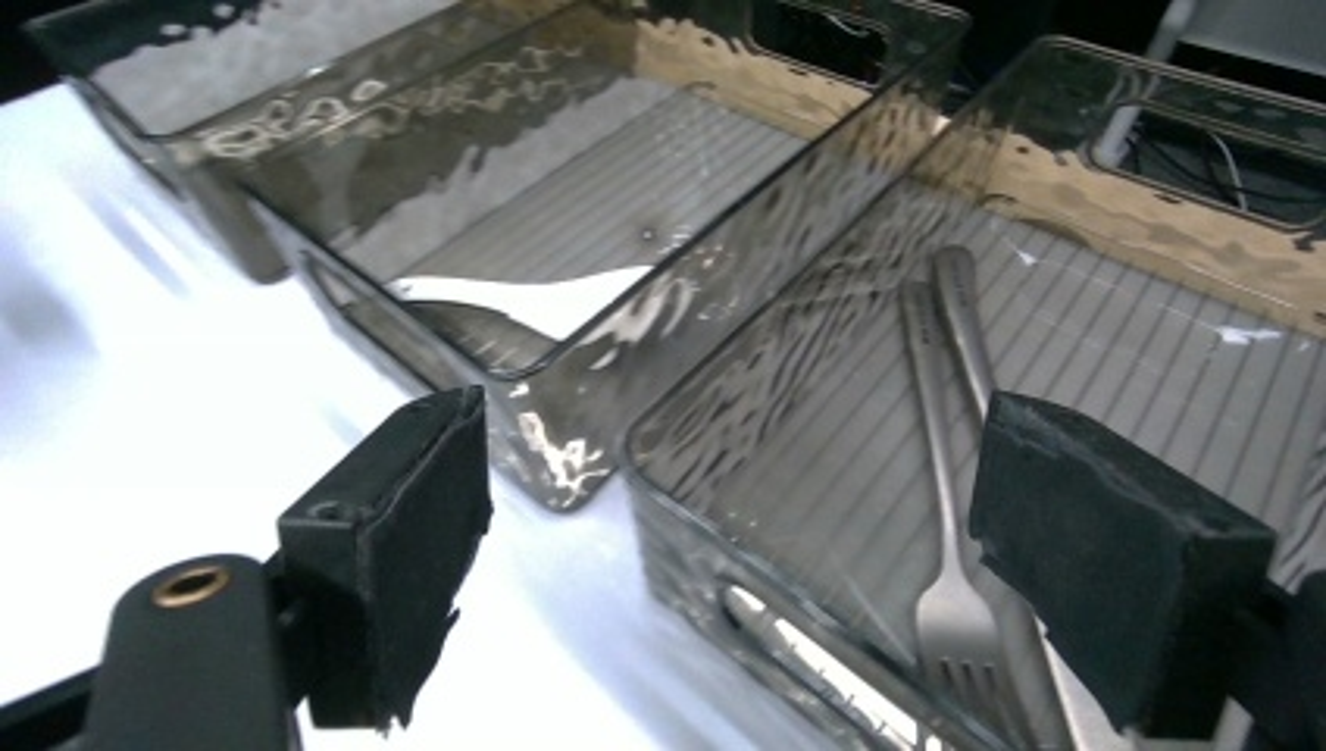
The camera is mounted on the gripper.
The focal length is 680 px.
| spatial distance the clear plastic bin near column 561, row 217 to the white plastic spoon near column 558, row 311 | 76 millimetres |
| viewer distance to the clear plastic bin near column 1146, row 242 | 288 millimetres |
